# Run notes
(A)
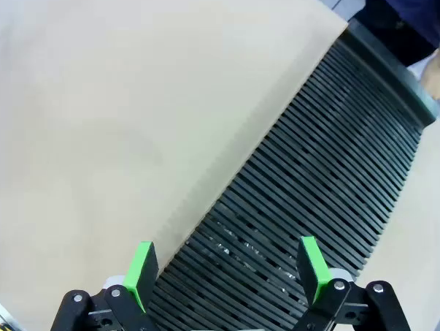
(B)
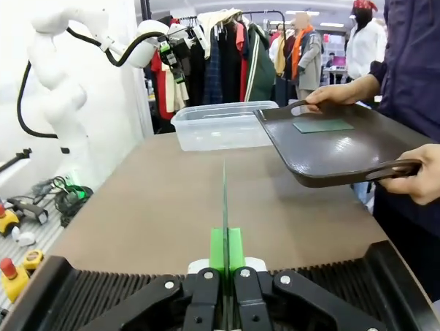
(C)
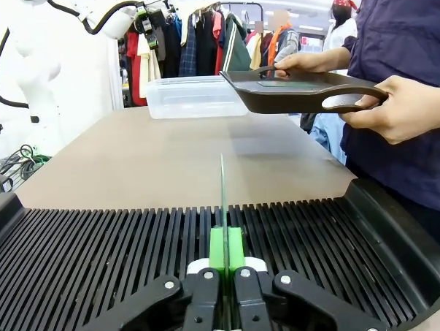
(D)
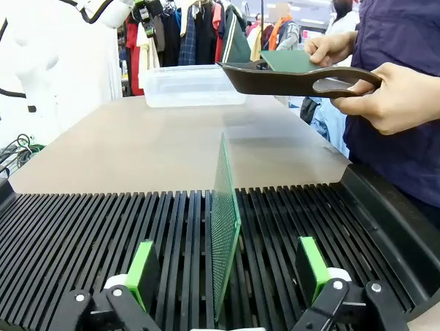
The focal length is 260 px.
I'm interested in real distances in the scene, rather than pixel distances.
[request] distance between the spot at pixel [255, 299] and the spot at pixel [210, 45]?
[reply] roughly 1798 millimetres
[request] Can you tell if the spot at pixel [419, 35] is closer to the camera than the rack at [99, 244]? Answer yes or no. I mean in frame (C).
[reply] no
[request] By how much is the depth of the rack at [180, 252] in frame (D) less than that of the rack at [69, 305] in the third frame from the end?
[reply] 70 millimetres
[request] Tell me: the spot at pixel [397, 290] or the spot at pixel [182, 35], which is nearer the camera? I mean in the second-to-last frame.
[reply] the spot at pixel [397, 290]
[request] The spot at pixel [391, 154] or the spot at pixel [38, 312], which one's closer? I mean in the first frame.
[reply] the spot at pixel [38, 312]
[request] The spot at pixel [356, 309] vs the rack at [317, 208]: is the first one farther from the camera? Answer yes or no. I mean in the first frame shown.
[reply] no
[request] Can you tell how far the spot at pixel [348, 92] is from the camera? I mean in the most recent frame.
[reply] roughly 293 millimetres
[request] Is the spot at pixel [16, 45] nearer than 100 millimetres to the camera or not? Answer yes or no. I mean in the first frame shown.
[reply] no
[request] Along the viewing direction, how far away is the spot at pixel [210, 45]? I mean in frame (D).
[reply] roughly 1702 millimetres
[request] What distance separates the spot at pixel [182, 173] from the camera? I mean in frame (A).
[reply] roughly 259 millimetres
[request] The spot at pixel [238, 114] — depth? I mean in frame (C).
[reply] roughly 766 millimetres
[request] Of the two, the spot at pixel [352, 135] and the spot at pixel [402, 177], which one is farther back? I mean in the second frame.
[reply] the spot at pixel [352, 135]
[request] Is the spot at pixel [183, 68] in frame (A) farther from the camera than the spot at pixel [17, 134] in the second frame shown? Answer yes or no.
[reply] no
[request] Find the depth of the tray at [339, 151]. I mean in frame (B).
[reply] roughly 417 millimetres
